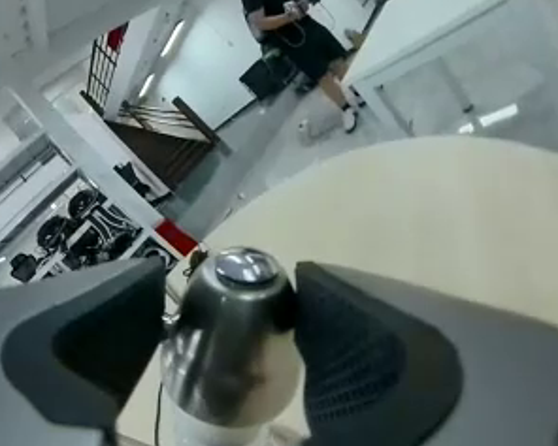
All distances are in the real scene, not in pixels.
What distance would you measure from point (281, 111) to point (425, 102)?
8.723 feet

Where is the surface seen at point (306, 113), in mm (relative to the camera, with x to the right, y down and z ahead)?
(396, -1423, 3603)

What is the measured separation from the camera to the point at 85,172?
231.0 centimetres

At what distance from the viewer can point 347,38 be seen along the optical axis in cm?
376.7

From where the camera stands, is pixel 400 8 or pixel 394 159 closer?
pixel 394 159

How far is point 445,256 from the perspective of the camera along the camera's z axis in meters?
0.30

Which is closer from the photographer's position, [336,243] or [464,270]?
[464,270]

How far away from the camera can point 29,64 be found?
75.68 inches

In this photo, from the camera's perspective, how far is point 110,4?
7.908 ft

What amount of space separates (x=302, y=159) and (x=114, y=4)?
10.135 feet

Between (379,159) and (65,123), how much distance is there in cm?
293.8

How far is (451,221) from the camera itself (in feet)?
1.04

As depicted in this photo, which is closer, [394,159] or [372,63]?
[394,159]

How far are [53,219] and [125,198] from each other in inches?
27.12

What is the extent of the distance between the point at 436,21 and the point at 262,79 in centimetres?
431.4

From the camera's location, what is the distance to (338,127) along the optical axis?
271.3 cm

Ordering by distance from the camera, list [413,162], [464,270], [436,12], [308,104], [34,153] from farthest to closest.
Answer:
[308,104] → [34,153] → [436,12] → [413,162] → [464,270]

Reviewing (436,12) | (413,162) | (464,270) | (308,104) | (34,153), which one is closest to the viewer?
(464,270)

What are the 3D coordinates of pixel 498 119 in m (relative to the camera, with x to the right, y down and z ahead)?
(1.164, -0.444, 1.262)

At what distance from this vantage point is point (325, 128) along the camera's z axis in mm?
2895

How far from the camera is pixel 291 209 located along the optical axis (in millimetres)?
613

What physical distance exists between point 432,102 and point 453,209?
1.87 m

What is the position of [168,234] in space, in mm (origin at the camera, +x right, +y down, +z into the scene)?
(-978, 136, 2502)
